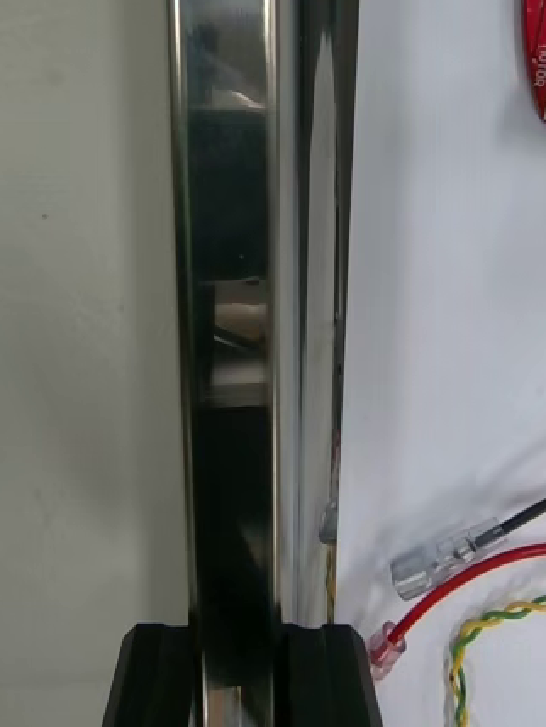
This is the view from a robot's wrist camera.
**Question:** what's the real distance point (504, 341) to point (43, 153)
**Answer:** 8.1 centimeters

**Question:** depth of point (43, 153)
**Answer:** 10.0 centimeters

**Question:** What's the z-distance of point (441, 326) from the camera?
**Answer:** 11.2 centimeters

